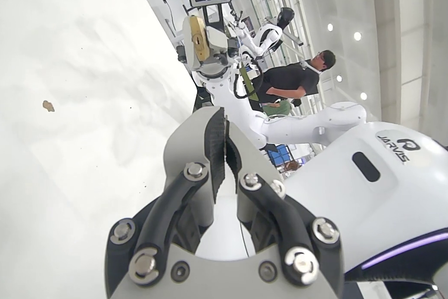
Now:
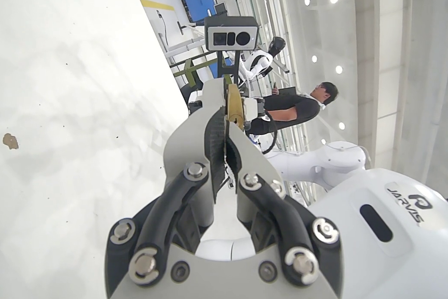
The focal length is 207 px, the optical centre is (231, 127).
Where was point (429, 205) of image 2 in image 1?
[417, 147]
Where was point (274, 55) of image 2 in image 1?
[284, 27]
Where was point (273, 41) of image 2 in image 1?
[281, 12]
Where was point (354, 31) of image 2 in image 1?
out of view
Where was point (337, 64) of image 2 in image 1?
[355, 30]
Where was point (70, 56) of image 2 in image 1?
[84, 41]
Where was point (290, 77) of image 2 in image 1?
[305, 50]
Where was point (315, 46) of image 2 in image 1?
[330, 14]
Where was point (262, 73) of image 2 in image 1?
[272, 48]
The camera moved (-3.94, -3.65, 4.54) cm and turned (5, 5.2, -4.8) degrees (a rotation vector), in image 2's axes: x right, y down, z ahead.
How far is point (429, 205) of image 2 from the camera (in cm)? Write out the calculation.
In image 1: (417, 147)
Lens distortion: too large to triangulate
Depth by eye ≈ 31.2 cm
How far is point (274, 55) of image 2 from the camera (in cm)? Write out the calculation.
In image 1: (284, 27)
Lens distortion: small
Corrected for the turn = (284, 27) rotated by (-5, -5.2, 4.8) degrees = (270, 54)
Disparity in x = 270 − 274 = -4 px, too small to triangulate
Depth by eye ≈ 267.2 cm
